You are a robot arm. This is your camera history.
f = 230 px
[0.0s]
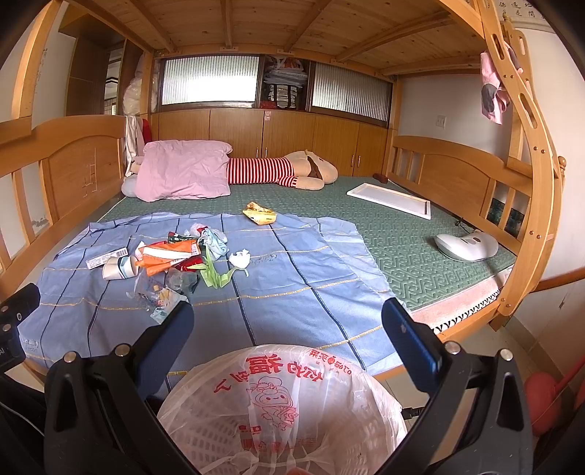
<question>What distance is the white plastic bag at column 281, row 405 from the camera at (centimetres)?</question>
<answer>26.6</answer>
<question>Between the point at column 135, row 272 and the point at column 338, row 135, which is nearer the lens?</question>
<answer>point at column 135, row 272</answer>
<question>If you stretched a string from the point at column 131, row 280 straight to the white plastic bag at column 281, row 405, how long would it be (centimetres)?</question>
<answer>43.4</answer>
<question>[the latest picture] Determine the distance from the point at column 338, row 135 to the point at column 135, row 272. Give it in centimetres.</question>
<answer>161.7</answer>
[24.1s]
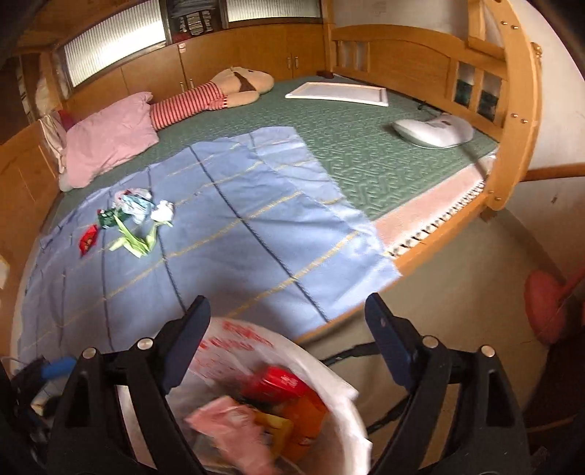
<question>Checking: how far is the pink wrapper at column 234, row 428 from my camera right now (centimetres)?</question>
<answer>19.1</answer>
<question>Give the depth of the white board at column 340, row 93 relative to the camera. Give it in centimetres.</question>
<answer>96.8</answer>
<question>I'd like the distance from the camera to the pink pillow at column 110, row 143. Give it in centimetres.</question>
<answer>67.9</answer>
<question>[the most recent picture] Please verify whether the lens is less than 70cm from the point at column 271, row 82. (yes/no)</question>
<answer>no</answer>
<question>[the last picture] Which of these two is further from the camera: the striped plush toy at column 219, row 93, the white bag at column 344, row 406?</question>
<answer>striped plush toy</answer>
